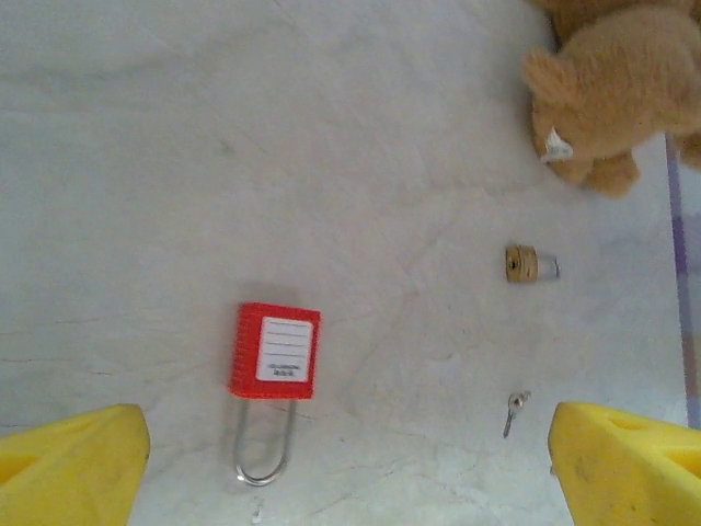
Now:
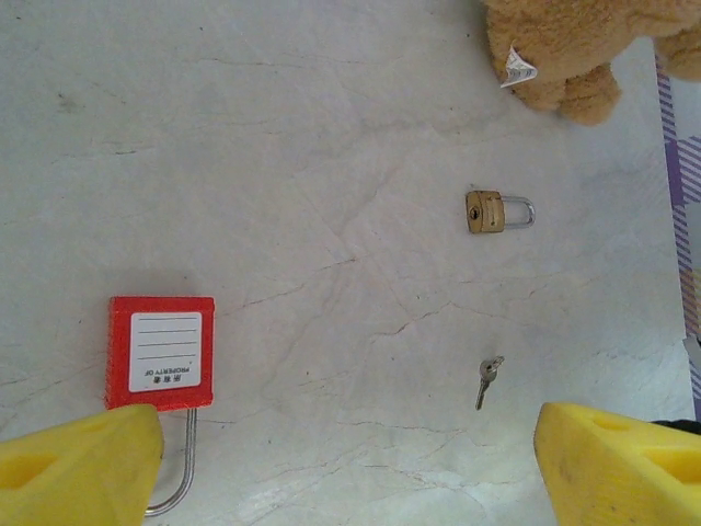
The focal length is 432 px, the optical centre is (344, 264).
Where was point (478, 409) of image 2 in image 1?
[504, 437]
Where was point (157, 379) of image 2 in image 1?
[276, 372]
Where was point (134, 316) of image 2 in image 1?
[265, 319]
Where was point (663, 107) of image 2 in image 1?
[671, 188]
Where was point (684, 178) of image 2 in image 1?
[687, 251]
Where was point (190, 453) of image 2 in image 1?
[285, 439]
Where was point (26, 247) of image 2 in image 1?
[188, 256]
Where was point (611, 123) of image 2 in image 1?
[627, 196]
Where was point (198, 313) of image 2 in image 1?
[310, 323]
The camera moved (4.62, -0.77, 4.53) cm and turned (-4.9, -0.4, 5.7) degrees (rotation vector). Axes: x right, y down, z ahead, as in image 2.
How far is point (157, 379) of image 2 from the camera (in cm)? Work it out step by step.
Same point in image 1: (276, 372)
Lens distortion: small
With the camera's turn undone = (276, 372) rotated by (4.9, 0.4, -5.7) degrees = (289, 339)
Shift in x = 289 − 157 = 132 px
Pixels from centre = 289 − 344 = -55 px
Depth = (focal length × move right − pixels from centre × move ahead) ÷ shift = (432 × 4.62 − (-55) × 4.53) ÷ 132 = (1995.84 − (-249.15)) ÷ 132 = 2244.99 ÷ 132 = 17.0 cm
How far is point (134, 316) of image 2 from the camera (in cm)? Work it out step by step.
Same point in image 1: (265, 319)
Lens distortion: small
With the camera's turn undone = (265, 319) rotated by (4.9, 0.4, -5.7) degrees = (273, 289)
Shift in x = 273 − 134 = 139 px
Pixels from centre = 273 − 344 = -71 px
Depth = (focal length × move right − pixels from centre × move ahead) ÷ shift = (432 × 4.62 − (-71) × 4.53) ÷ 139 = (1995.84 − (-321.63)) ÷ 139 = 2317.47 ÷ 139 = 16.7 cm
